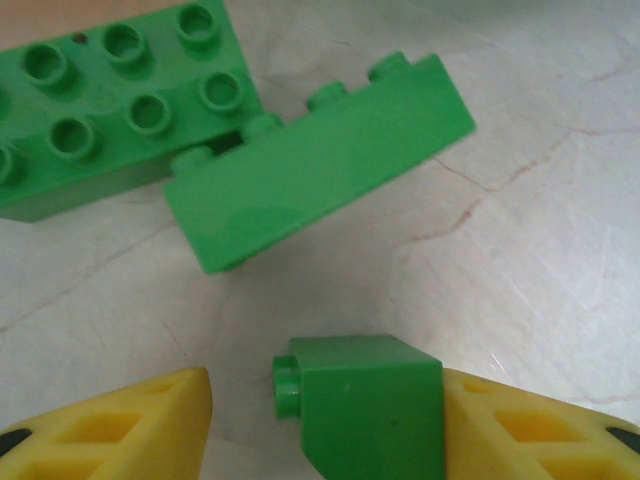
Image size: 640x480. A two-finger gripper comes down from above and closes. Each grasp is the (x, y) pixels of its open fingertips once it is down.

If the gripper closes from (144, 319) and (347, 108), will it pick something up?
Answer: No

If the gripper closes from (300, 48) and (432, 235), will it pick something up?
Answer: Yes

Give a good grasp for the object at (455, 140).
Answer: [[175, 257], [452, 152]]

